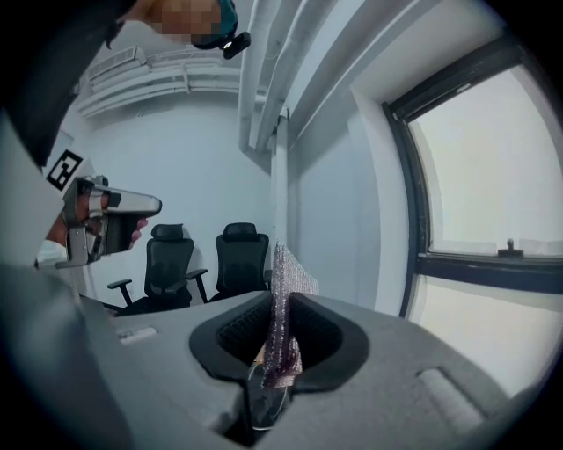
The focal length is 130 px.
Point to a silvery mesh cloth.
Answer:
[283, 326]

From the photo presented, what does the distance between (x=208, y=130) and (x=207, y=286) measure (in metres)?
1.820

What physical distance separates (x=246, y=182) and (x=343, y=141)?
1093 millimetres

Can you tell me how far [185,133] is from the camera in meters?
1.189

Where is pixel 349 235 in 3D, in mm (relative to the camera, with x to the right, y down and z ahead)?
(314, 45, 584)

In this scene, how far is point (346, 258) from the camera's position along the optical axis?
1.966ft

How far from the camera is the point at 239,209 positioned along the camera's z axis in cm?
137.4

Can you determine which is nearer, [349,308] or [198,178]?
[349,308]

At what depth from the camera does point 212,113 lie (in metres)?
1.299

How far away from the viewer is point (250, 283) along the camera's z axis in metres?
1.180

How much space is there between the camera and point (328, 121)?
0.699 meters

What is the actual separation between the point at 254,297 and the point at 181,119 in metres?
2.185

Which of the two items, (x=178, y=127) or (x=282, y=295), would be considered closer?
(x=282, y=295)

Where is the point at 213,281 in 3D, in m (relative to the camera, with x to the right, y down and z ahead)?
(-0.742, 0.598, 1.246)

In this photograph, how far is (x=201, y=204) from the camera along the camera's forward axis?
125.4cm

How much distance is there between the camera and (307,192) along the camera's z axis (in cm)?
101.0

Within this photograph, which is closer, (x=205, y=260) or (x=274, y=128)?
(x=274, y=128)

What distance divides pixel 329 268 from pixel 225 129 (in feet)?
6.107
